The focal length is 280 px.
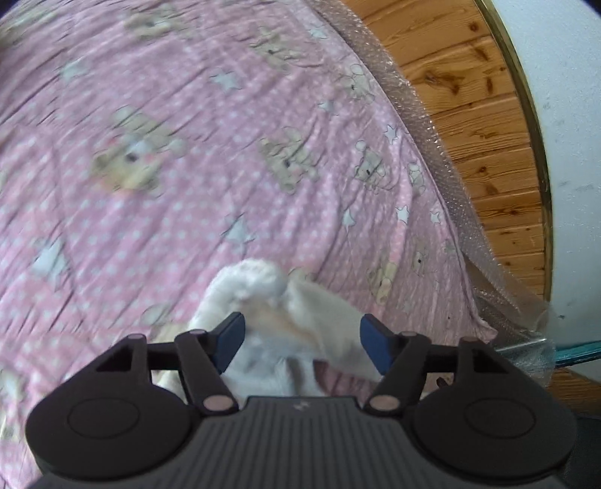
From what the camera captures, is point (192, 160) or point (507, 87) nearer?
point (192, 160)

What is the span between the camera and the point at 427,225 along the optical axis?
0.426 metres

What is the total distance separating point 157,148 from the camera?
158mm

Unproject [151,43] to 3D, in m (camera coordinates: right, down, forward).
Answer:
(-0.117, -0.168, 0.147)

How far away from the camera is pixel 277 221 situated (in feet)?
0.732

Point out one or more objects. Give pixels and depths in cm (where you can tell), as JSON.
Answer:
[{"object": "wood panel", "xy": [480, 113], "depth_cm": 32.1}, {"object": "pink quilt", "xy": [187, 188], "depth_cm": 17.3}, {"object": "garment", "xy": [263, 301]}, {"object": "white wall", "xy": [571, 113]}]

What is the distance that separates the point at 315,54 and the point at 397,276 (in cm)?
29.5

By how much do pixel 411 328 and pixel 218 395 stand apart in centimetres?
35.5

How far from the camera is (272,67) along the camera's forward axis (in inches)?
9.06

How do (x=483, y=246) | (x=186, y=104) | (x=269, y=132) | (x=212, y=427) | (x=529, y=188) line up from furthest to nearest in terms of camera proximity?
(x=483, y=246), (x=529, y=188), (x=269, y=132), (x=186, y=104), (x=212, y=427)

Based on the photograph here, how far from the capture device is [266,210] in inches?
8.53

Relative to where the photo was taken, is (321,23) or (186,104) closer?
(186,104)

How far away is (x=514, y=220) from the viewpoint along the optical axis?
43.6cm

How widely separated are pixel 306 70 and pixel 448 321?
1.563 ft

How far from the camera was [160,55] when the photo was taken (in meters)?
0.154

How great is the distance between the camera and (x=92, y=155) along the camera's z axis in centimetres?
12.8

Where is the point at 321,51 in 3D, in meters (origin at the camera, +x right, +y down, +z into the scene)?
(0.024, -0.260, 0.283)

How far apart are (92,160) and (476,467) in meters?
0.211
